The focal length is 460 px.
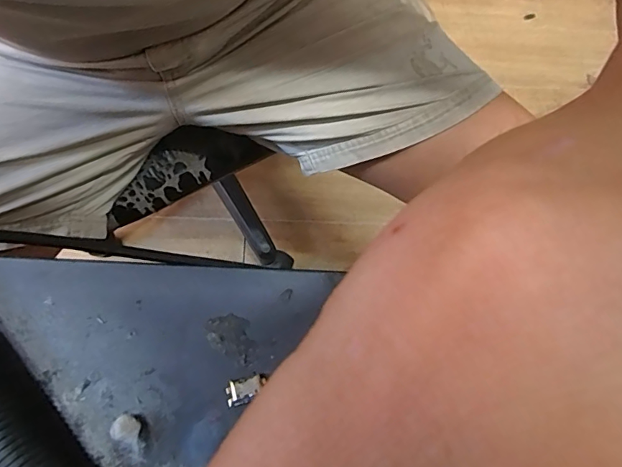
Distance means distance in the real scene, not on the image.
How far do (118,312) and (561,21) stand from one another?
143.6cm

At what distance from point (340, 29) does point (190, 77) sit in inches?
5.55

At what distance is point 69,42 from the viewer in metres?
0.330

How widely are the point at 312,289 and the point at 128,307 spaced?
0.055 m

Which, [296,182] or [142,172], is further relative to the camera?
[296,182]

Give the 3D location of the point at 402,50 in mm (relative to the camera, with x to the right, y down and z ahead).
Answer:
(82, -164, 415)

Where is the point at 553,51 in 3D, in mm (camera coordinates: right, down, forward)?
(633, -475, 1207)

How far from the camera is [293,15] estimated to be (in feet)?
1.364

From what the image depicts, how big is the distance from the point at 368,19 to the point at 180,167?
25.9cm

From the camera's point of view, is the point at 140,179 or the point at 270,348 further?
the point at 140,179

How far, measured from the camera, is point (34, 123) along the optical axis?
39.5cm

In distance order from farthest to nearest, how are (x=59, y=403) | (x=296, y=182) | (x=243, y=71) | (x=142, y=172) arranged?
1. (x=296, y=182)
2. (x=142, y=172)
3. (x=243, y=71)
4. (x=59, y=403)

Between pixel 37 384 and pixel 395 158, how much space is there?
0.379 m

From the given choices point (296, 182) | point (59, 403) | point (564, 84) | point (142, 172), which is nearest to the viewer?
point (59, 403)

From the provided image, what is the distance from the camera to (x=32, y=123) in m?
0.394

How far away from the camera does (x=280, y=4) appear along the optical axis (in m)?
0.405

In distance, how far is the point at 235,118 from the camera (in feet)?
1.448

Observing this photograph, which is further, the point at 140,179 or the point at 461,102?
the point at 140,179

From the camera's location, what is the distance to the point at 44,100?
0.392 metres

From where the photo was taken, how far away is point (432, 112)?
0.416 metres

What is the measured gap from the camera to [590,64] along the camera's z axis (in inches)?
46.24

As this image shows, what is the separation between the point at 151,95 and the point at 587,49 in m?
1.205

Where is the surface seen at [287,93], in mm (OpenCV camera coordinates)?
(-21, -129, 423)
